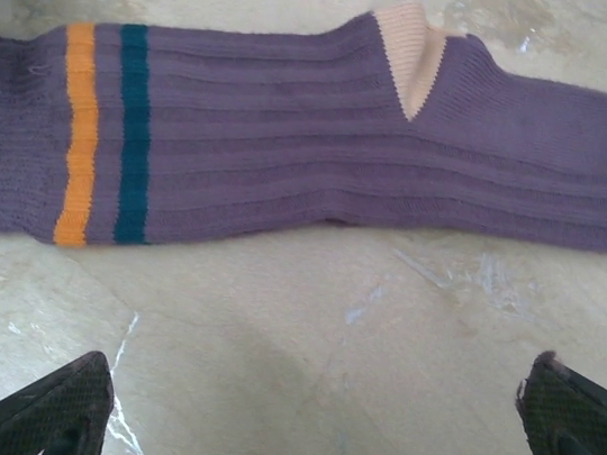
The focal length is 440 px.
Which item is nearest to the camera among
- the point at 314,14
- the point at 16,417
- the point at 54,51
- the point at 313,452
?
the point at 16,417

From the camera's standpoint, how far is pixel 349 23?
183 mm

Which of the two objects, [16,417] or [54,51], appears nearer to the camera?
[16,417]

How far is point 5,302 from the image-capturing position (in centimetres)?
15.1

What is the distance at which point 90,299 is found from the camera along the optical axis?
15.4 cm

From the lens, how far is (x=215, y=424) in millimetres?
146

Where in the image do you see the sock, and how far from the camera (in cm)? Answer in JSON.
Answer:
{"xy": [296, 176], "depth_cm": 16.7}

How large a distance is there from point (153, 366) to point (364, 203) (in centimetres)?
9.5

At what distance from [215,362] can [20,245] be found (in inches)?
3.16

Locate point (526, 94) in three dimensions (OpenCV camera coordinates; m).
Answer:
(0.100, -0.060, 0.196)

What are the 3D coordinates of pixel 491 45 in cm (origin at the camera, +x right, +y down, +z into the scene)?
(9.2, -8.9, 21.2)

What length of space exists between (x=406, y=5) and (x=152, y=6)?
111mm

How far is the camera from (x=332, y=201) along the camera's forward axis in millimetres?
165

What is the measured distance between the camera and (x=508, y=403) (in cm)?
15.8

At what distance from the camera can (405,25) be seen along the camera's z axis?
7.05 inches

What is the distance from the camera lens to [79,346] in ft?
0.49

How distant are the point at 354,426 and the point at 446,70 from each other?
0.15 metres

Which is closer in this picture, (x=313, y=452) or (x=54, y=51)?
(x=313, y=452)
